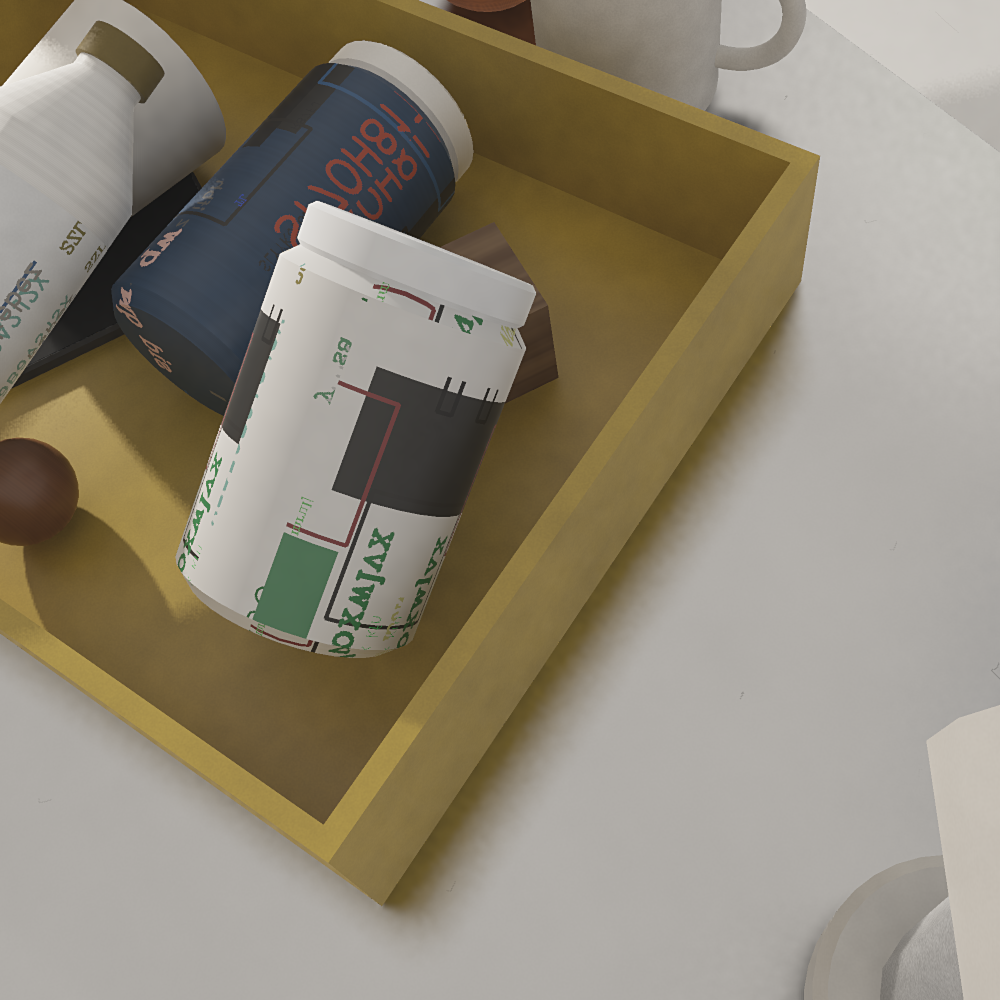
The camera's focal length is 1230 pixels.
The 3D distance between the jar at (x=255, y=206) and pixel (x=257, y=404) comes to 0.116 meters.
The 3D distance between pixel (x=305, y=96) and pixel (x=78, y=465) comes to 0.178 meters.
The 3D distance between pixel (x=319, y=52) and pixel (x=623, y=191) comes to 0.165 meters.
